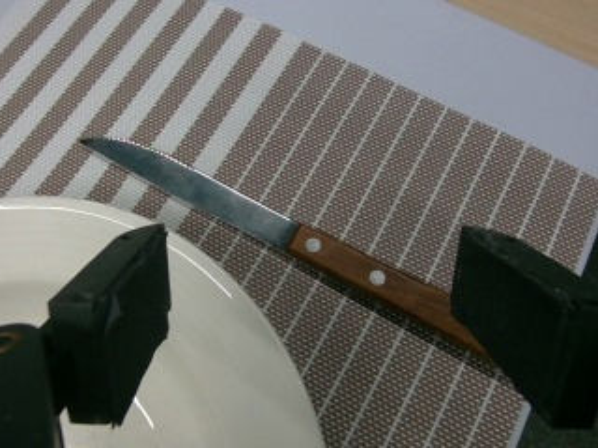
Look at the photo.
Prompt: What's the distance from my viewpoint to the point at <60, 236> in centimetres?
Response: 13.9

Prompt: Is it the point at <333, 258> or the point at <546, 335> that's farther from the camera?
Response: point at <333, 258>

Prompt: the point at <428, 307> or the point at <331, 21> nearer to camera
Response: point at <428, 307>

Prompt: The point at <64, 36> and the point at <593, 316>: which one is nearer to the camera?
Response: point at <593, 316>

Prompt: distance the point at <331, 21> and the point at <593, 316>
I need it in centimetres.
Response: 18.7

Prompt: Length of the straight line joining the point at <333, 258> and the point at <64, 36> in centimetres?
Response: 18.1

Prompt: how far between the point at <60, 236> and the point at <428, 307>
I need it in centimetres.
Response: 13.6

